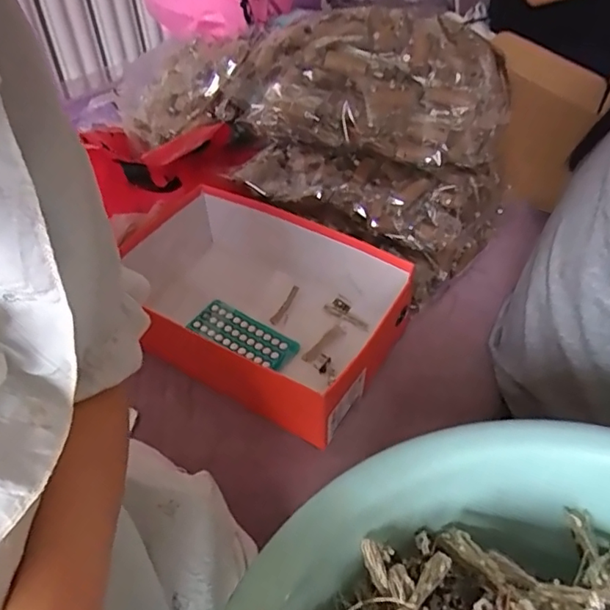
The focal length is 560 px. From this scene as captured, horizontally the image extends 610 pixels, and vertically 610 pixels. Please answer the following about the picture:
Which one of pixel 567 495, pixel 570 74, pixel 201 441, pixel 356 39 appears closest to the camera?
pixel 567 495

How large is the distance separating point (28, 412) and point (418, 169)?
540mm

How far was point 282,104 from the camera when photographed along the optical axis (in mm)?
637

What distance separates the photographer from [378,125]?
63.3cm

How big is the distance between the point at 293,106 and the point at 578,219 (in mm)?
326

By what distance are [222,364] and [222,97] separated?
0.432 metres

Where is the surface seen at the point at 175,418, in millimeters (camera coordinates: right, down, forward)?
(-135, 119, 582)

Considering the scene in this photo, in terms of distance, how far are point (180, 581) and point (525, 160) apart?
1248 millimetres

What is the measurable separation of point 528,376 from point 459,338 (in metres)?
0.115

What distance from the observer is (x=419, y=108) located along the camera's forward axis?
2.102 feet

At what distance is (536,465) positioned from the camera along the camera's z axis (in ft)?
1.087

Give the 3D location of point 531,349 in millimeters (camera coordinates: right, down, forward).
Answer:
(227, 44, 564)

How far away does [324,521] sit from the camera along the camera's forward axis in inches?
11.88

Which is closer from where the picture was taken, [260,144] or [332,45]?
[332,45]

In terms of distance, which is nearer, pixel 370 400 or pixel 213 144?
pixel 370 400

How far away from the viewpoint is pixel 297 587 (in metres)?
0.289

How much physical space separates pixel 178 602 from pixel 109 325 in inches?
7.31

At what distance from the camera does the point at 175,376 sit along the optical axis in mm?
596

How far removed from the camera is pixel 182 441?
0.578 m

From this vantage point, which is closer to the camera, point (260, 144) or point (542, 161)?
point (260, 144)

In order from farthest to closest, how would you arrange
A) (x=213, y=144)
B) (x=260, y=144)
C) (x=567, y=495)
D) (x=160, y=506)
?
(x=260, y=144), (x=213, y=144), (x=160, y=506), (x=567, y=495)

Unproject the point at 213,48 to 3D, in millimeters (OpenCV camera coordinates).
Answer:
(-132, -369, 798)

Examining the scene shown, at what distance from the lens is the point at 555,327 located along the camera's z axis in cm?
52.1
